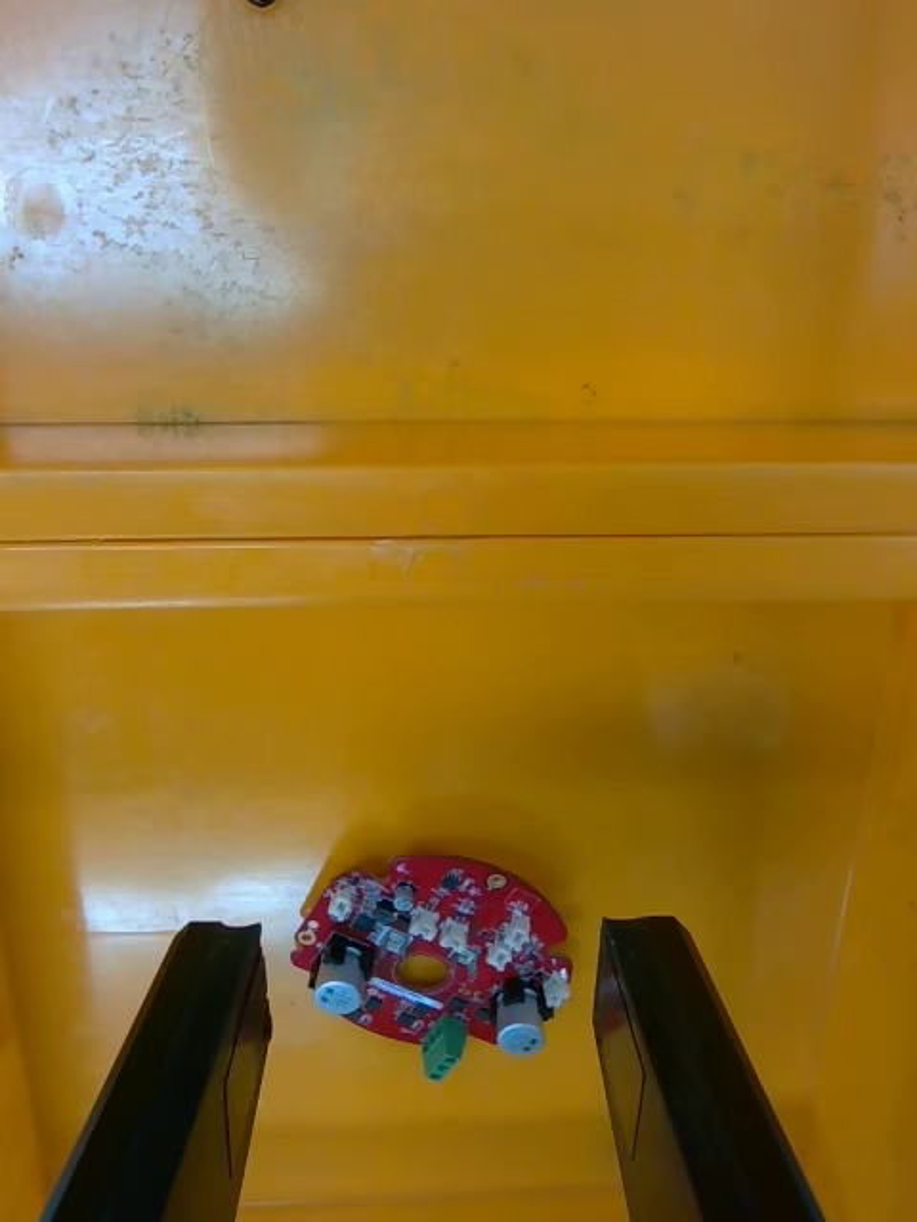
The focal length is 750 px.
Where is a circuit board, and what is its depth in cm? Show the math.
Pixel: (436, 953)
Endpoints: (328, 886), (544, 1023)
Apparent size = √((544 - 328)² + (1023 - 886)²) = 256 px
Physical size ≈ 8.7 cm
Distance = focal length × physical size / apparent size = 750 × 8.7 / 256 = 25.5 cm
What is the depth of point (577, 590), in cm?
16.1
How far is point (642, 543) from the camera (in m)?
0.160
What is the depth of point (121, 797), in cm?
24.3
